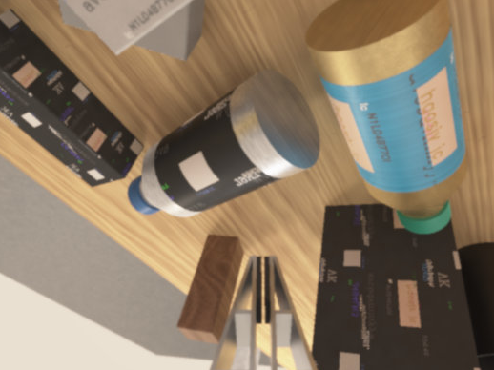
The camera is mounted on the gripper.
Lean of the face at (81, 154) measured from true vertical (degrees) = 90 degrees
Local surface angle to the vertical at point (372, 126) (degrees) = 72 degrees
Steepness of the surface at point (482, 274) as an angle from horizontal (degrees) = 90 degrees
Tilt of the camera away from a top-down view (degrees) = 52 degrees
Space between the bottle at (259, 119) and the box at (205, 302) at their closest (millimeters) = 82 millimetres
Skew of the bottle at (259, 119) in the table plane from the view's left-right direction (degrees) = 43 degrees
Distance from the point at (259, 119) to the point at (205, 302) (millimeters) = 199 millimetres
